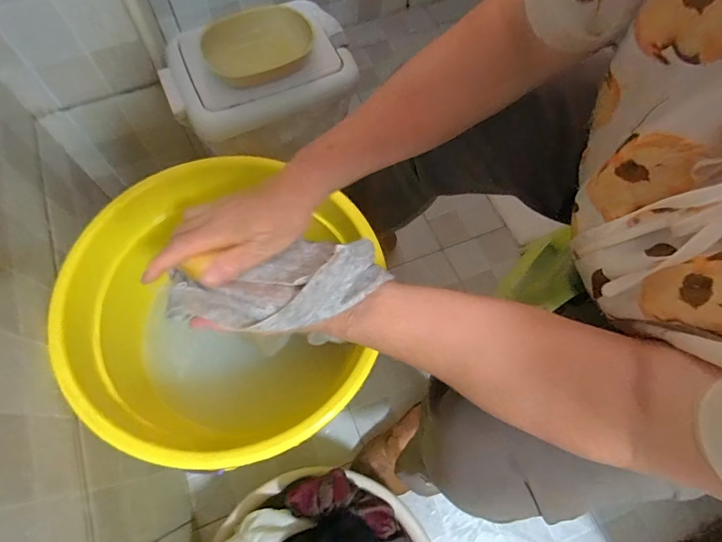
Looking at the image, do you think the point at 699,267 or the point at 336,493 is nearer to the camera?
the point at 699,267

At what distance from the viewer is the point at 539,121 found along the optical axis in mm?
430

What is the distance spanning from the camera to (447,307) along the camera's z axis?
11.86 inches

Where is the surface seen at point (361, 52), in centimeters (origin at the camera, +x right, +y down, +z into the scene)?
(-0.1, -55.9, 104.2)

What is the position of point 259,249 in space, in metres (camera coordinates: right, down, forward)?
(-0.084, -0.017, 0.325)

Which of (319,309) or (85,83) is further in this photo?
(85,83)

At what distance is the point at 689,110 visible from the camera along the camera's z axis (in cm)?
23.8

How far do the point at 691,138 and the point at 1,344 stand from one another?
0.532m

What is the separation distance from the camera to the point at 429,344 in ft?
0.961

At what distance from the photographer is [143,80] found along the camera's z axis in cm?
58.6

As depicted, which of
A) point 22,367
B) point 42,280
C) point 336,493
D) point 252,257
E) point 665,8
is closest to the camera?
point 665,8

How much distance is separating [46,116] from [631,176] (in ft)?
2.403

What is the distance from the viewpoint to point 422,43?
109.4 centimetres

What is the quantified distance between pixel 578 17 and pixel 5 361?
0.525 m

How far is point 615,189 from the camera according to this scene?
0.976 ft

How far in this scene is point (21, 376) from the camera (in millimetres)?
352

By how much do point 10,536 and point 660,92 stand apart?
0.544 meters

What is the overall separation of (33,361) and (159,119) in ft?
1.455

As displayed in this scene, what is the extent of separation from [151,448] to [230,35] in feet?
1.681

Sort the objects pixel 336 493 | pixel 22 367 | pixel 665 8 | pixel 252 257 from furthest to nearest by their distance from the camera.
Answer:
pixel 336 493
pixel 22 367
pixel 252 257
pixel 665 8

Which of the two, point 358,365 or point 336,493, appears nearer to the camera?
point 358,365

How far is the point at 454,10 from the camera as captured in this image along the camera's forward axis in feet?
3.836

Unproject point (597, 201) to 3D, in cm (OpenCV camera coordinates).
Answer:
(16.9, -5.0, 30.8)
